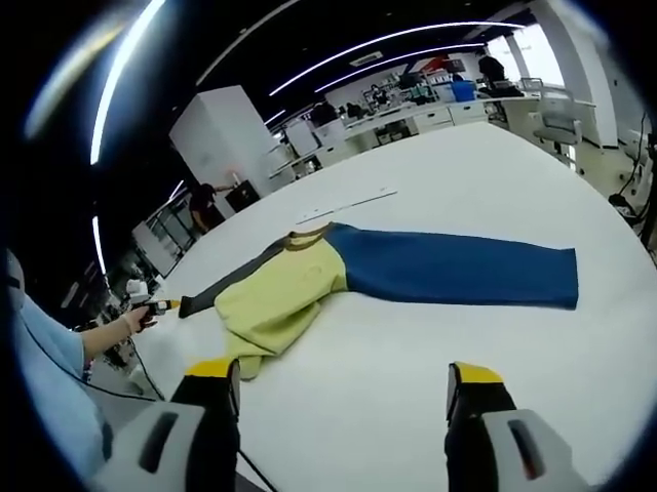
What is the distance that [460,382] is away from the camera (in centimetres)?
7.6

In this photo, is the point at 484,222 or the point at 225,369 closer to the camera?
the point at 225,369

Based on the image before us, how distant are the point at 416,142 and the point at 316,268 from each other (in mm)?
738

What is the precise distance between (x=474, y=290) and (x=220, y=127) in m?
3.114

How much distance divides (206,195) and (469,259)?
2.809m

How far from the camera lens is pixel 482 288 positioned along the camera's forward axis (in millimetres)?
204

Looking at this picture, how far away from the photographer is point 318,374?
227 millimetres

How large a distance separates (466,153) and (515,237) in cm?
40.1

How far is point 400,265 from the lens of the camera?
294mm

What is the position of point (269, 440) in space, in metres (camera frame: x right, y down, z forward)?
(-0.081, 0.202, 0.177)

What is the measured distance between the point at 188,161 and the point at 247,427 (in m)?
3.625

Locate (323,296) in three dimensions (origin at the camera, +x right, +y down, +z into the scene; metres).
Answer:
(-0.025, 0.050, 0.326)

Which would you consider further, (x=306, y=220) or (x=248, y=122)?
(x=248, y=122)

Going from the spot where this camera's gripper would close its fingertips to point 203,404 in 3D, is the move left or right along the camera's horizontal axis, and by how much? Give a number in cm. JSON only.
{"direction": "left", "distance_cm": 6.4}

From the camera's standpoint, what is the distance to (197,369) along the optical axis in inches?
3.06

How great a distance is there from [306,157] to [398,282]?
2.417 metres

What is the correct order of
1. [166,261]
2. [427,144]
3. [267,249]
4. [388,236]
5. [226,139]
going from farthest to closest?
[166,261]
[226,139]
[427,144]
[267,249]
[388,236]

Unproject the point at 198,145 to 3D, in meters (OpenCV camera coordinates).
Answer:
(-2.022, -1.695, 2.252)

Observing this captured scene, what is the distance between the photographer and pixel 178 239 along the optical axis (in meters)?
4.658

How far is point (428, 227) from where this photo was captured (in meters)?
0.331

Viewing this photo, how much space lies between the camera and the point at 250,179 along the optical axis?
8.337 ft

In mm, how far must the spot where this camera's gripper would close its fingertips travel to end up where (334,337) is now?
138

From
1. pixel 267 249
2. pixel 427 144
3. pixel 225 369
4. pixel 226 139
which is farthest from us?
pixel 226 139

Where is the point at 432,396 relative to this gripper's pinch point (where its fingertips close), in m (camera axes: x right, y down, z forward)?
(0.070, 0.062, 0.026)

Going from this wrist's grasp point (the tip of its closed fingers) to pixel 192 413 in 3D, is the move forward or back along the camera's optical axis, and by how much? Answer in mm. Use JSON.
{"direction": "back", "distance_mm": 77}

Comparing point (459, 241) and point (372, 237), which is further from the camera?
point (372, 237)

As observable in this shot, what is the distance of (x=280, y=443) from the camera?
0.560ft
